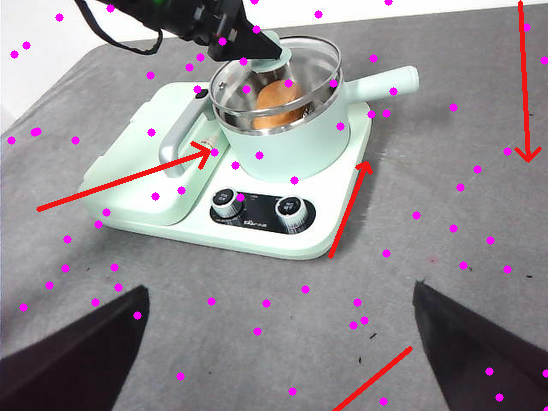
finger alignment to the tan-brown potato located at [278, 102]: 0 inches left, 1 inch up
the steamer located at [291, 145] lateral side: right
